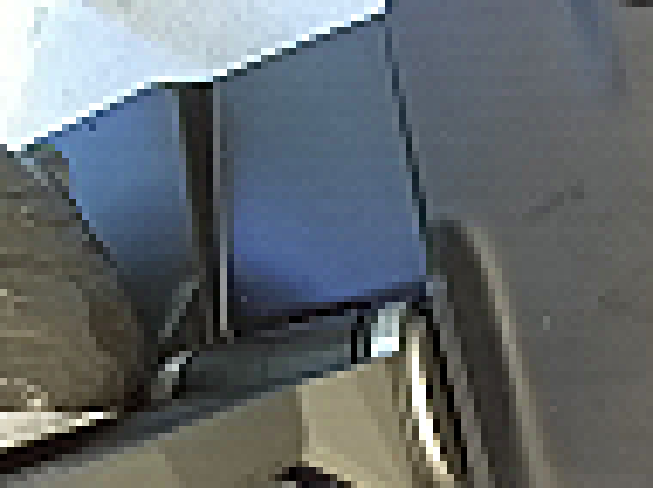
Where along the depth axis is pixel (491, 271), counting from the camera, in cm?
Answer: 39.9
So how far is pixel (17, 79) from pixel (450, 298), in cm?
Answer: 74.1
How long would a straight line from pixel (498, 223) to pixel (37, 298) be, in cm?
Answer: 27.3
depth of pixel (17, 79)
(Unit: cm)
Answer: 87.9
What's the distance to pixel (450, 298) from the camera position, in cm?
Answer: 40.2
